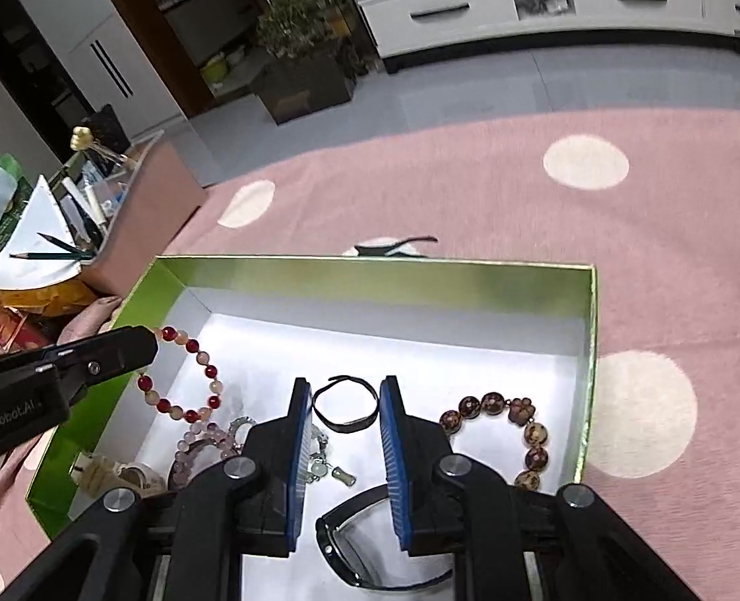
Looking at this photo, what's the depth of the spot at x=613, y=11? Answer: Around 104.7 cm.
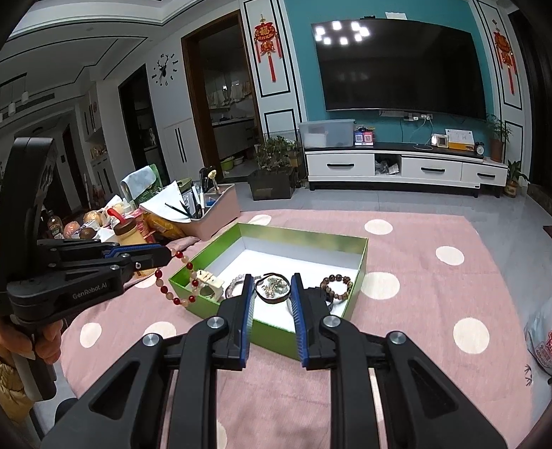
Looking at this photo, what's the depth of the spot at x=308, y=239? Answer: Around 40.0 cm.
